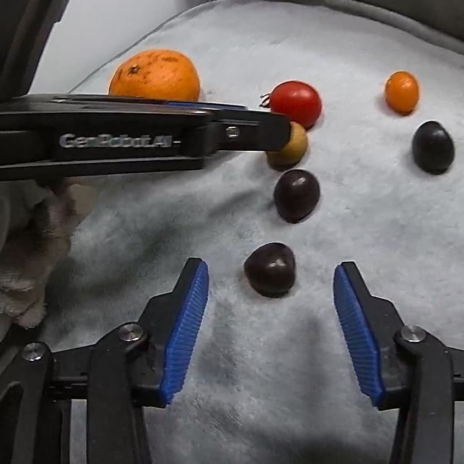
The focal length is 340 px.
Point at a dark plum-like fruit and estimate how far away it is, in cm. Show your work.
Location: (269, 268)
Endpoints: (260, 246), (284, 294)
Span in pixels = sqrt((284 - 260)^2 + (294 - 246)^2) = 54 px
True span: about 2.3 cm
Depth = focal length * true span / span in pixels = 340 * 2.3 / 54 = 14.5 cm
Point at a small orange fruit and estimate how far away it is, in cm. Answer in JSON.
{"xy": [400, 90], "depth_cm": 19.9}
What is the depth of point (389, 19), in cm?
28.2
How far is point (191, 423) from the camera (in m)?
0.111
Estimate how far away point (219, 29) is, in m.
0.337
